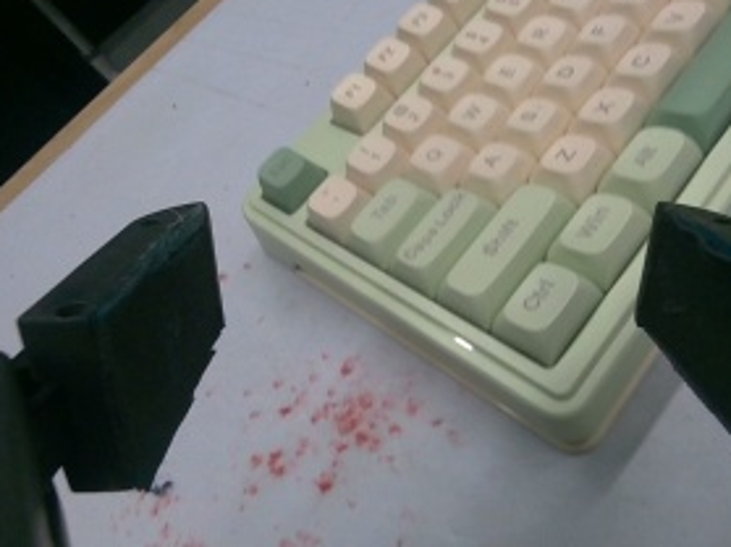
Which one is less deep in the scene, pixel (127, 527) or pixel (124, 210)?
Answer:
pixel (127, 527)
Does pixel (444, 273) fall at a range of less than 9 in from the camera?
Answer:
yes
Judging from the image, how far is pixel (323, 268) from pixel (428, 493)? No need to be exact.
Answer:
3 in
